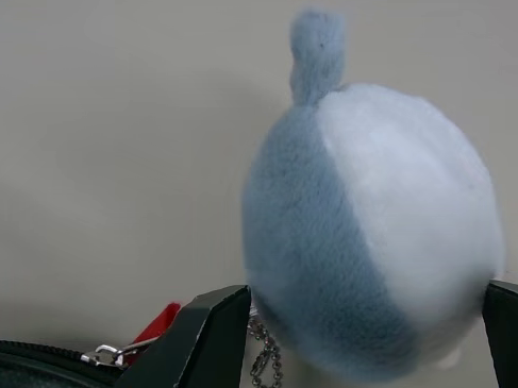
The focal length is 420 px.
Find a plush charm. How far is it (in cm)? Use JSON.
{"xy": [374, 232], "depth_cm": 8.2}
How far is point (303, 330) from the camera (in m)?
0.092
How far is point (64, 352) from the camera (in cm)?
12.2
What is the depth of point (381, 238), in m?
0.082
